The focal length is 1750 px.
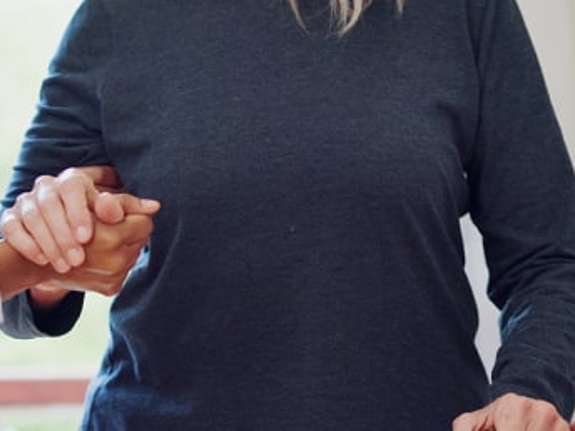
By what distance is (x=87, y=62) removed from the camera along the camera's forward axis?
177 centimetres

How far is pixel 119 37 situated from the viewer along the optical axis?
1.75 meters

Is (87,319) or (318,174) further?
(87,319)

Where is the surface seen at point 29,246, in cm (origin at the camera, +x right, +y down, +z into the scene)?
(-22, 3, 150)

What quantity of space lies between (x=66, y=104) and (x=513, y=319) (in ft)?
1.62

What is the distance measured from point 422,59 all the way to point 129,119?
290 millimetres

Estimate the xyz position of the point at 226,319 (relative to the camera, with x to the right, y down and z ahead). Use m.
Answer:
(-0.06, 0.10, 1.64)

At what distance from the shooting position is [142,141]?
170 cm

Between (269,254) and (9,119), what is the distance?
6529 mm

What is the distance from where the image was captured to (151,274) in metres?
1.69

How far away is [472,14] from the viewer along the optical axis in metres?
1.73

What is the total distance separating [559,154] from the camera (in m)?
1.72

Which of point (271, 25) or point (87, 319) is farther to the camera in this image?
point (87, 319)

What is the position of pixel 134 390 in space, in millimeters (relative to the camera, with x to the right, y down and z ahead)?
(-147, 168, 1691)

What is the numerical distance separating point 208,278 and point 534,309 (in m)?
0.30

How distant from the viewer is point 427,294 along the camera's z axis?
1.66 meters

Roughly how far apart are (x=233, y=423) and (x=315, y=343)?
11cm

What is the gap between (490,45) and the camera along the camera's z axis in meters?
1.73

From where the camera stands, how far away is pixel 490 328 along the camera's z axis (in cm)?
267

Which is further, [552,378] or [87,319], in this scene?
[87,319]

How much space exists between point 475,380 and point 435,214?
0.56 ft
